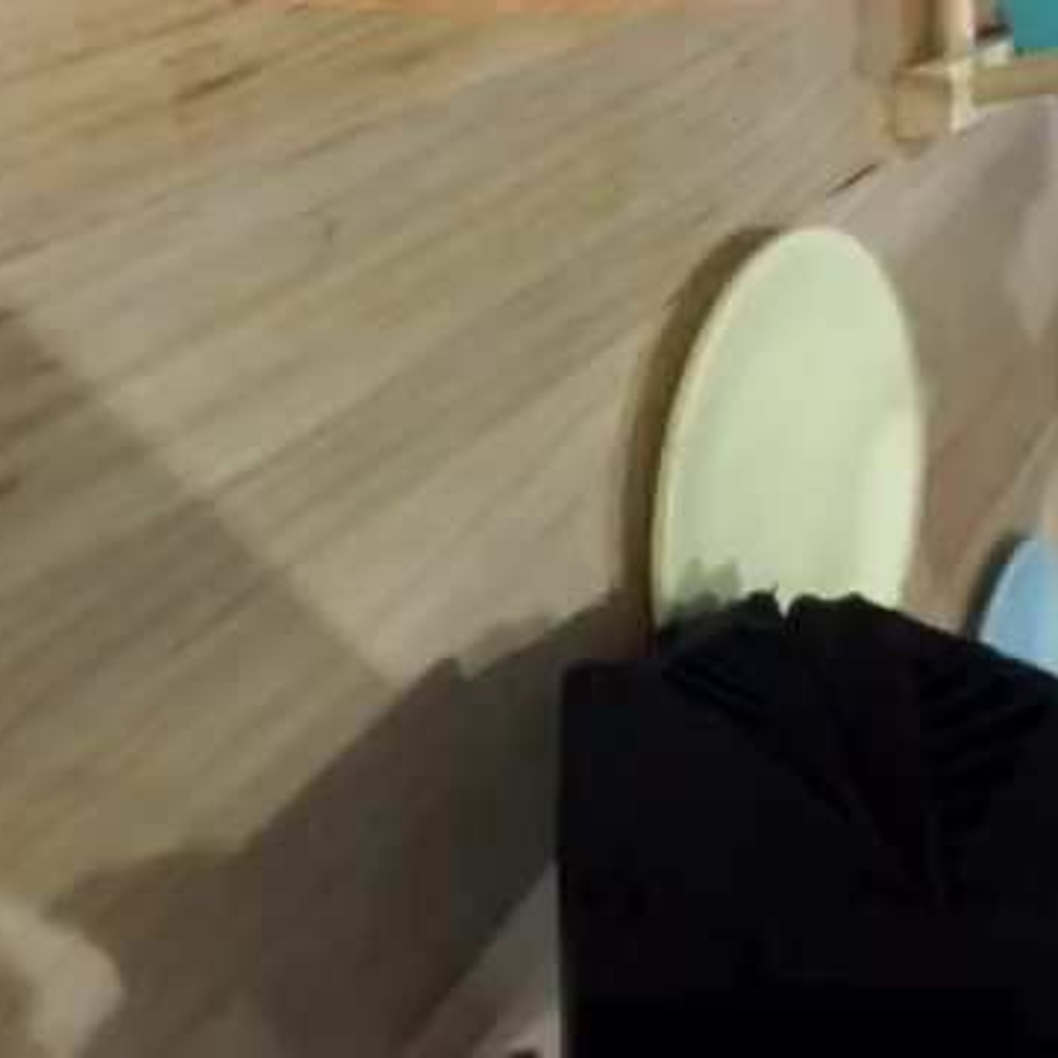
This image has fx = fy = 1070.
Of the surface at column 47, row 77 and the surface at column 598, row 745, the surface at column 598, row 745 is higher.
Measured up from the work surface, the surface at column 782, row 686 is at 4.9 centimeters.
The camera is 10.6 centimeters above the work surface.
